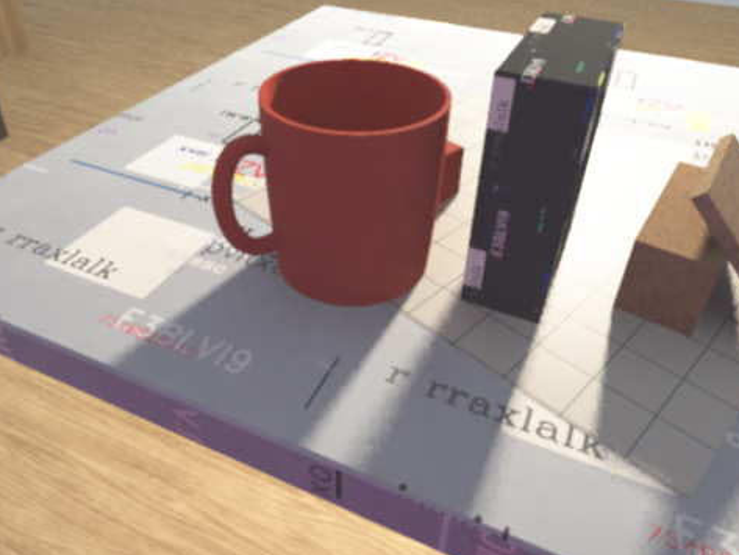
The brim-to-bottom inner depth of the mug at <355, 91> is 9.6 centimetres.
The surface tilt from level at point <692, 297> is 90°.
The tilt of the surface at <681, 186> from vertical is 90°.
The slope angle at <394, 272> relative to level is 86°.
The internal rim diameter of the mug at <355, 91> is 8.8 centimetres.
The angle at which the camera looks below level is 39°.
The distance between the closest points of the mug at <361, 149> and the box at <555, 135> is 2.1 centimetres.
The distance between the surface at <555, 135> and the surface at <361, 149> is 8.1 centimetres.
